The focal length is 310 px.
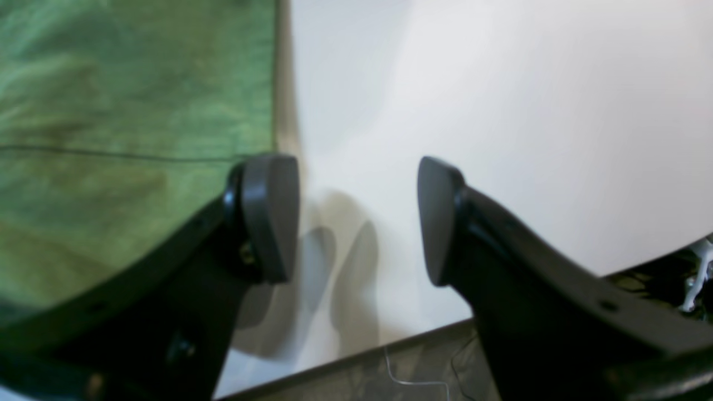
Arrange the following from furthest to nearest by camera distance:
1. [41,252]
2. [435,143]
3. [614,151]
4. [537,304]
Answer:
[614,151] → [435,143] → [41,252] → [537,304]

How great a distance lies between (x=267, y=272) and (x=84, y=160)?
0.083 m

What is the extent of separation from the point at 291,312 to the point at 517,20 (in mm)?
200

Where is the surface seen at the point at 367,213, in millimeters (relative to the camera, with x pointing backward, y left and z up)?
(-149, -5, -6)

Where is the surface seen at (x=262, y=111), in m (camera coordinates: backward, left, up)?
(-0.130, 0.040, 0.038)

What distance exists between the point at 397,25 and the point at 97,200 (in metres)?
0.150

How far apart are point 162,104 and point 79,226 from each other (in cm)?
5.5

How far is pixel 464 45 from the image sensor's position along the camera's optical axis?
6.43 inches

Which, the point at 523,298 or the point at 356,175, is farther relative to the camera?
the point at 356,175

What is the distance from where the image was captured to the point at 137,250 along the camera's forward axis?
0.386 ft

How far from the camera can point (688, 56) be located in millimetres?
230

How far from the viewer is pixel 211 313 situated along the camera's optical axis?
76 millimetres

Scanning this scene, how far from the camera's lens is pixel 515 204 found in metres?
0.179

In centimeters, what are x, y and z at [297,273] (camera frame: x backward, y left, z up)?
(-13.9, 2.7, -3.3)

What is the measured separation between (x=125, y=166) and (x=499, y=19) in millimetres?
198

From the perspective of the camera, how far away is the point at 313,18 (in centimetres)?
13.6

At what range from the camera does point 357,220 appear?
0.148 metres

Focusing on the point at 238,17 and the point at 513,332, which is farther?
the point at 238,17

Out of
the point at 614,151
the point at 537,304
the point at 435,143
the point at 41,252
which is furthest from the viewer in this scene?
the point at 614,151

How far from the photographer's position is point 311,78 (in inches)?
5.40

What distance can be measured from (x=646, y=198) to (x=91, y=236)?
1.079 feet

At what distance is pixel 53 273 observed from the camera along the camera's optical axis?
4.26 inches

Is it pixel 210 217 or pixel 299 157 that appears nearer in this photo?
pixel 210 217
